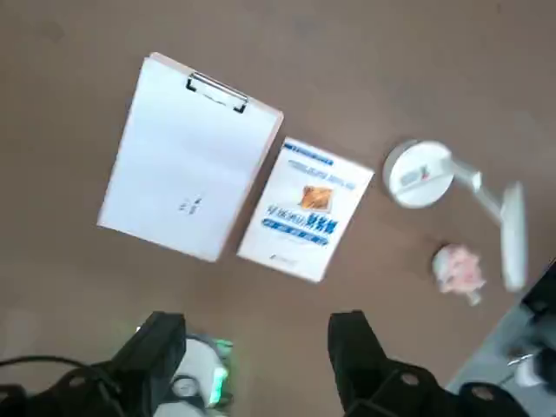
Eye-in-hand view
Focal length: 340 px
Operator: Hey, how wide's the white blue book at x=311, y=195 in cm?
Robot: Approximately 16.8 centimeters.
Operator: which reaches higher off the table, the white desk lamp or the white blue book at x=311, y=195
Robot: The white desk lamp.
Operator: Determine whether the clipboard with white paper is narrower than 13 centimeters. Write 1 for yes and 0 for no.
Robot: 0
